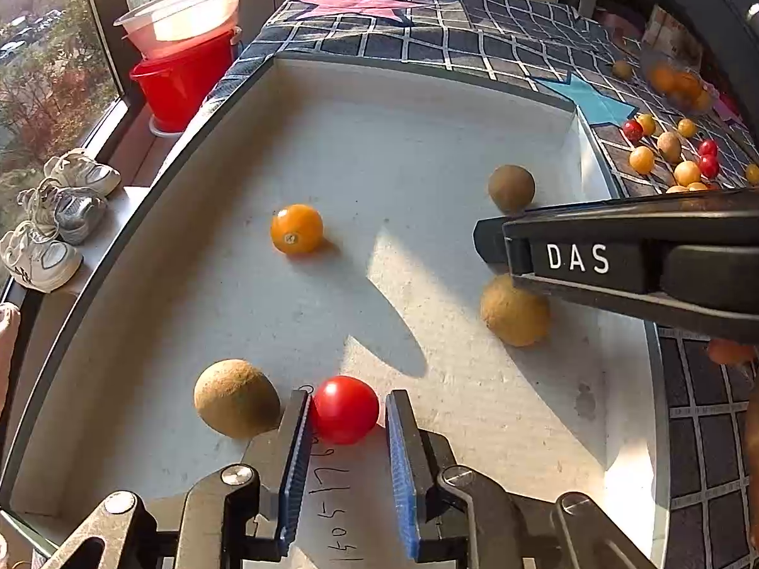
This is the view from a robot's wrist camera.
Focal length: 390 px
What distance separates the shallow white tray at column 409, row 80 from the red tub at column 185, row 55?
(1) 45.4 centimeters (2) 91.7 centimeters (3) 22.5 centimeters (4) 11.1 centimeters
(2) 91.7 centimeters
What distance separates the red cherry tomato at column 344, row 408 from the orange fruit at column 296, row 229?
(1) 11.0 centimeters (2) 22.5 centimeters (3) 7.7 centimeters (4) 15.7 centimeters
(3) 7.7 centimeters
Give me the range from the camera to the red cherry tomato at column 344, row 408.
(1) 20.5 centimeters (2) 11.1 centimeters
(2) 11.1 centimeters
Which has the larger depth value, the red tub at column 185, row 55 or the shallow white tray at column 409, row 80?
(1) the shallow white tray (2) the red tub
(2) the red tub
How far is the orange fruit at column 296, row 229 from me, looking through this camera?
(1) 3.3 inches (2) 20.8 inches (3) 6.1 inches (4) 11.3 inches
(3) 6.1 inches
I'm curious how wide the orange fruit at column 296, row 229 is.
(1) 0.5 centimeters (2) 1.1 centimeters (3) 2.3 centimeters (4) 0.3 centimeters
(3) 2.3 centimeters
